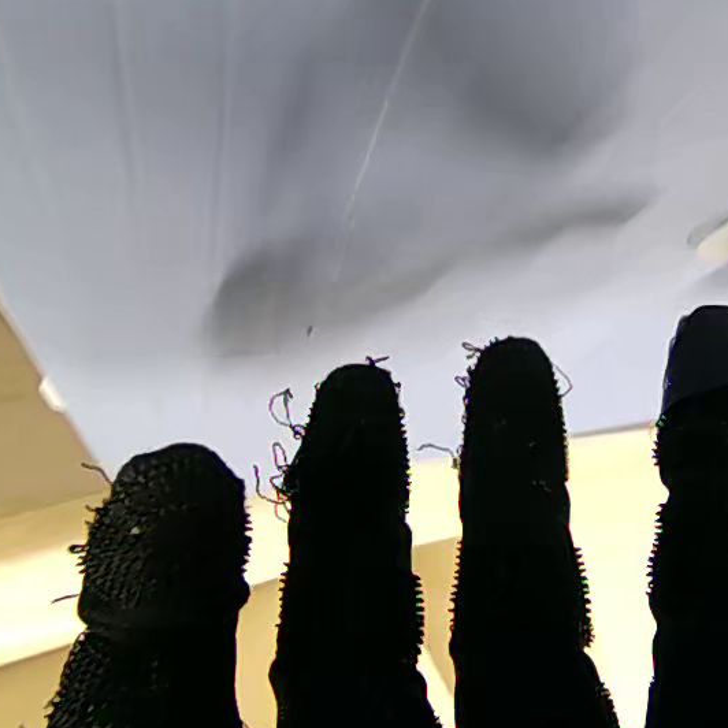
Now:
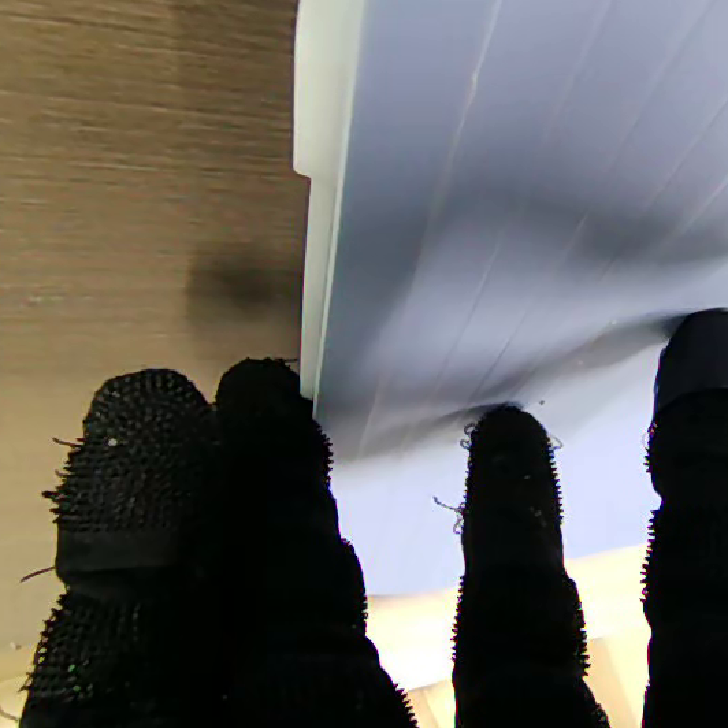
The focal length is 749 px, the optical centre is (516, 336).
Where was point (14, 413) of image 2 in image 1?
out of view
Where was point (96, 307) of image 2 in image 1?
out of view
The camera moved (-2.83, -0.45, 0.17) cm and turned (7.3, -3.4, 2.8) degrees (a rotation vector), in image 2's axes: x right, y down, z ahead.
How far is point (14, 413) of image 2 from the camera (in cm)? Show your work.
In image 1: out of view, so can't triangulate
Depth by eye ≈ 15.4 cm
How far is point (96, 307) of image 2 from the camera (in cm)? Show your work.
In image 1: out of view, so can't triangulate
Depth by eye ≈ 12.6 cm
